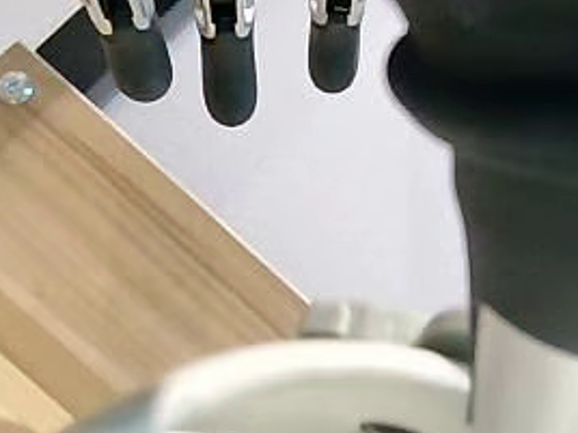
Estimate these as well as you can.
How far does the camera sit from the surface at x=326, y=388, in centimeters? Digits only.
12.3
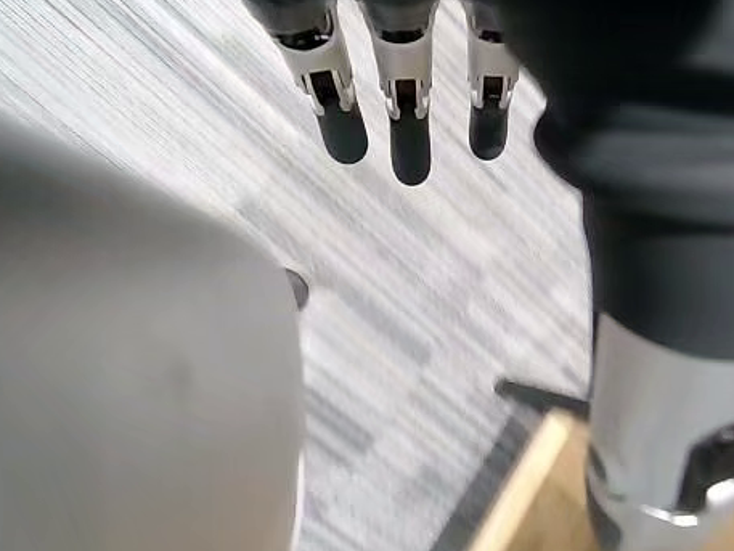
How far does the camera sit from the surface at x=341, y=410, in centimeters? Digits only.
56.2
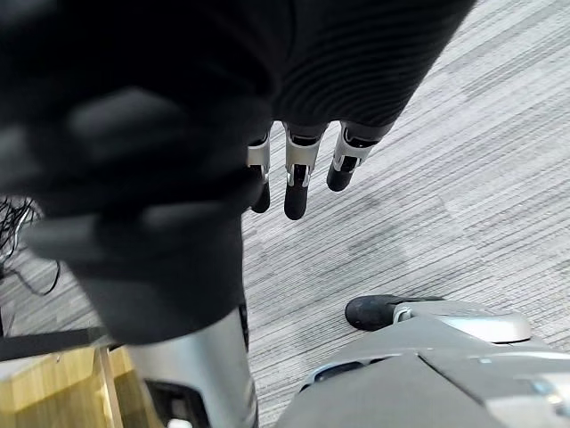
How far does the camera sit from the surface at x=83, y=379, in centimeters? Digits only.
37.5
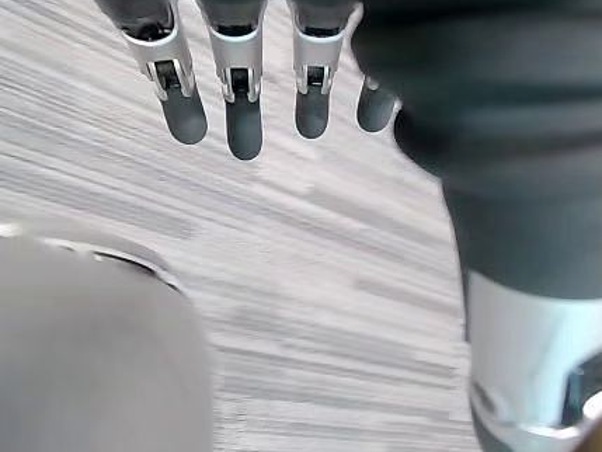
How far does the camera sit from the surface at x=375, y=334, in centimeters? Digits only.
75.5
